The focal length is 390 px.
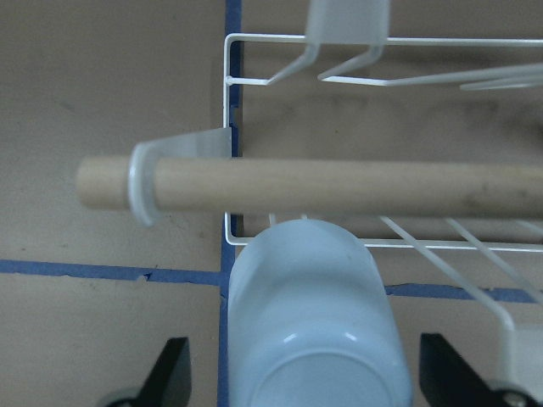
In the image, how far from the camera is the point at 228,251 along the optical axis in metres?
0.274

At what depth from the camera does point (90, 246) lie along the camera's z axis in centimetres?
27.7

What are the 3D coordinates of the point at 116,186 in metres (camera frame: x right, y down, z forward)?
(-0.035, -0.004, 0.089)

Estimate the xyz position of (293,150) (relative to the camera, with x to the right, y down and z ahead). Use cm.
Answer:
(1.4, -3.5, 25.9)

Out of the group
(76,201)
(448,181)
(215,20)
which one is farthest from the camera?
(76,201)

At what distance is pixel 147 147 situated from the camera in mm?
91

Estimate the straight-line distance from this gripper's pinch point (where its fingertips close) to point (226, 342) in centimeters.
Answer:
14.3

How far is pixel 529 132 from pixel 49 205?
0.324 metres

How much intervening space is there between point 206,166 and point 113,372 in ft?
0.876

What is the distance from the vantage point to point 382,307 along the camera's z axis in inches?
5.35

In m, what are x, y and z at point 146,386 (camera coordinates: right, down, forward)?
(-0.036, 0.053, 0.113)

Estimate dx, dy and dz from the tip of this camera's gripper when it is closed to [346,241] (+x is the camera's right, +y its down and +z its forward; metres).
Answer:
(0.019, -0.042, 0.004)

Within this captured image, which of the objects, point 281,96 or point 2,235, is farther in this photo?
point 2,235

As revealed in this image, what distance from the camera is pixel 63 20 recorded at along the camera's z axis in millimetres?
249

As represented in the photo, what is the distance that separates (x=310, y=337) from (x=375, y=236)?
0.165 meters

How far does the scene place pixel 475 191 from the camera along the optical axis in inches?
3.49

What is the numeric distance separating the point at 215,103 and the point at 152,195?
0.585 feet

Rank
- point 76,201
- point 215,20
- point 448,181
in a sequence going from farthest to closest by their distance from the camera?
point 76,201, point 215,20, point 448,181

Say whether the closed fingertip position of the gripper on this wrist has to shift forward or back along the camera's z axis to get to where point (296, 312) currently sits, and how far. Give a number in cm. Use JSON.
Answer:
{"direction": "back", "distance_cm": 3.7}

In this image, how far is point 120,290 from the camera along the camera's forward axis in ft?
0.928

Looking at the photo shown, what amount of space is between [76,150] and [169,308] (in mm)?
126

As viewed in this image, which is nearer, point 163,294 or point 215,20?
point 215,20

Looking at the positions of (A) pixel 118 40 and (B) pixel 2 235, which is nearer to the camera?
(A) pixel 118 40

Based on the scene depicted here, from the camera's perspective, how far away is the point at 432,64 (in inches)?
9.74

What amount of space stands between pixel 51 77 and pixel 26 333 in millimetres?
186

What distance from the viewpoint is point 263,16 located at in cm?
24.5

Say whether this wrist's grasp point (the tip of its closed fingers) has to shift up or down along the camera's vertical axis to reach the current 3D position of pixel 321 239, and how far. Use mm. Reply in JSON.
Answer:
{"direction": "up", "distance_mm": 43}
